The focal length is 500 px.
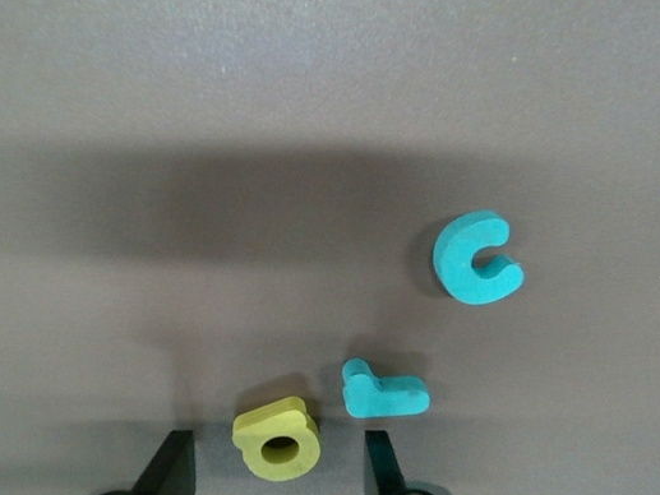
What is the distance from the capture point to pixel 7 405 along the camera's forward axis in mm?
144

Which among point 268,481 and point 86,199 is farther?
point 268,481

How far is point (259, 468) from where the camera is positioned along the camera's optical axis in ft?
0.499

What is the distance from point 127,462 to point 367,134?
5.02 inches

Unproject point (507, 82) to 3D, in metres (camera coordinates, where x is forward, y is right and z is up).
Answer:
(0.127, 0.044, 0.041)

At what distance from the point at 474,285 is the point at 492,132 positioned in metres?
0.041

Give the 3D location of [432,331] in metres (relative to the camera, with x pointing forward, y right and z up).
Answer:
(0.149, 0.031, -0.025)

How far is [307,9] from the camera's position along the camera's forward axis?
11.8 centimetres

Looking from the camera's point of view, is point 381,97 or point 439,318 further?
point 439,318

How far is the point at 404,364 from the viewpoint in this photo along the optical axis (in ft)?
0.499

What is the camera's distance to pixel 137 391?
14.7 cm

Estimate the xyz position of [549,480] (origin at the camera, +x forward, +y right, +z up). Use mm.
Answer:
(173, 77, -82)

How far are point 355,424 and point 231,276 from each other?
0.064 m

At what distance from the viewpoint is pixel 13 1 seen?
11.1cm

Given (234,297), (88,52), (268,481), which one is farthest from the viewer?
(268,481)

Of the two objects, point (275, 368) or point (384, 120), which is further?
point (275, 368)

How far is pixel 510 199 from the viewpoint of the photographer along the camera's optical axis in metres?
0.138

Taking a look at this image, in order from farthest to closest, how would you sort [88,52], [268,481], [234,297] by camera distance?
[268,481]
[234,297]
[88,52]

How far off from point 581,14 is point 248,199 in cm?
9.3

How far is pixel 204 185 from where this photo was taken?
12.9 centimetres

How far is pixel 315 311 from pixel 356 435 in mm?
48

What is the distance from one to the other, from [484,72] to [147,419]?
0.455 feet

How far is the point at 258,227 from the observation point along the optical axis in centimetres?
13.4
